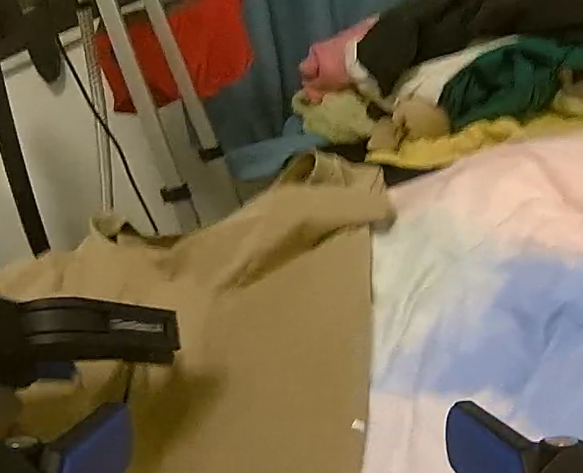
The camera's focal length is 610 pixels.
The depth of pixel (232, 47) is 1.01 m.
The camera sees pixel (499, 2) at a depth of 0.93 m.
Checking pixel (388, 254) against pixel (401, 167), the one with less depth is pixel (388, 254).
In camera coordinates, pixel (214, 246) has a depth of 0.42 m.
